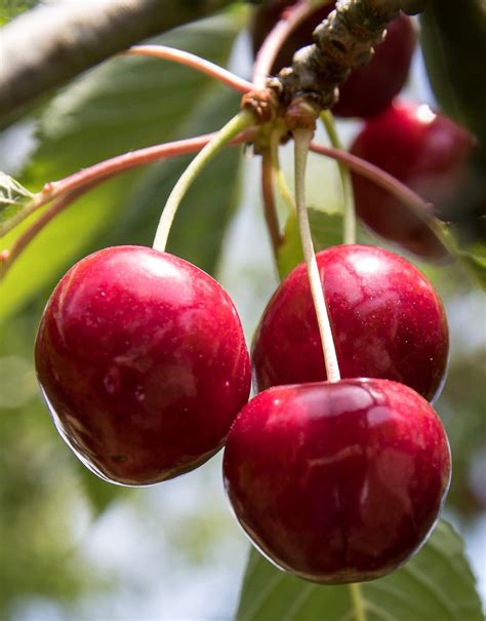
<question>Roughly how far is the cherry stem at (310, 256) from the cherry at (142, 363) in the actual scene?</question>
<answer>~2.4 cm.</answer>
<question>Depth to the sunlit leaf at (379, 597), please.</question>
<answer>~21.6 cm.</answer>
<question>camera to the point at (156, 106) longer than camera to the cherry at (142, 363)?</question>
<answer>Yes.</answer>
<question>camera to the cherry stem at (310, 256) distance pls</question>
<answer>~17.0 cm.</answer>
